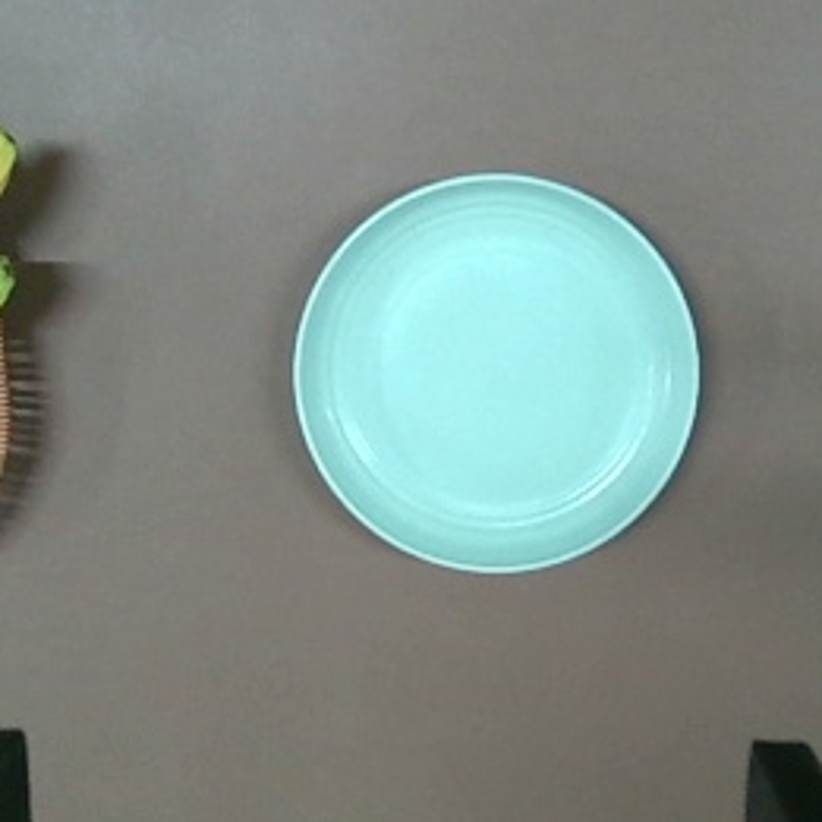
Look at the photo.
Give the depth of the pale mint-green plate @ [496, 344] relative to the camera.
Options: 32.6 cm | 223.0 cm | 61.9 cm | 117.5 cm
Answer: 61.9 cm
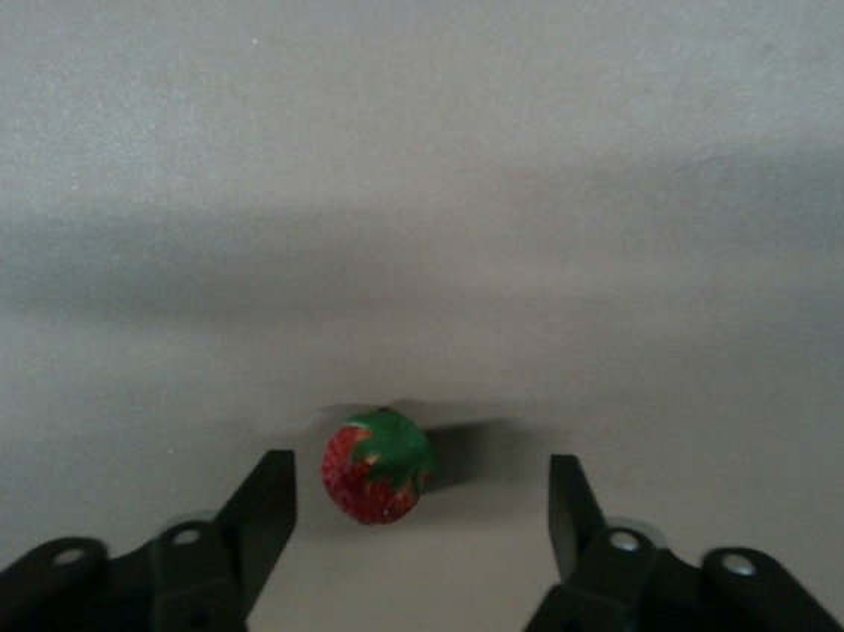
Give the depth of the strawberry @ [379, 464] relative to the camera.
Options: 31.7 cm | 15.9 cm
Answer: 15.9 cm
